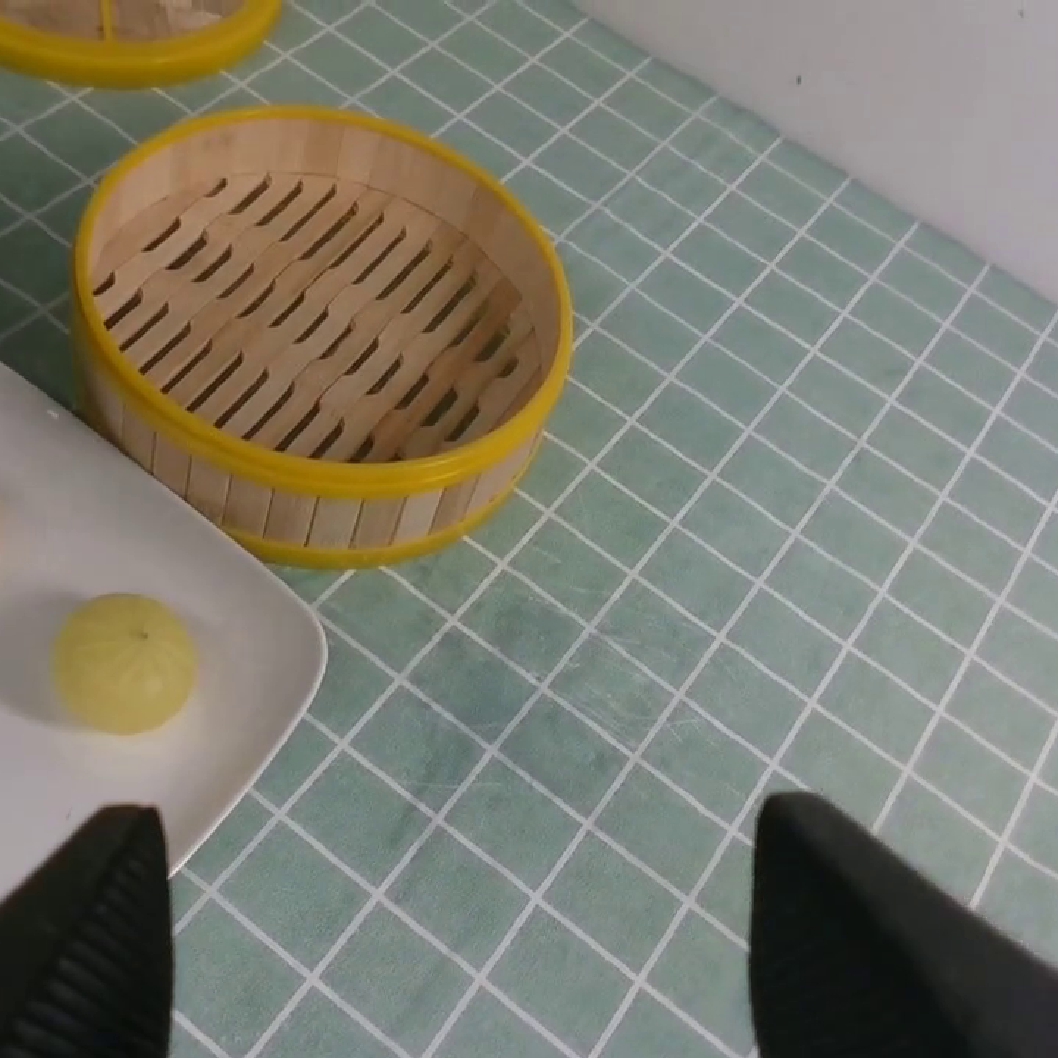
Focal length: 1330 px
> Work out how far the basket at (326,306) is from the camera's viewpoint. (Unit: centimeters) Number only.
63.5
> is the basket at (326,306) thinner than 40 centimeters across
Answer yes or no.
Yes.
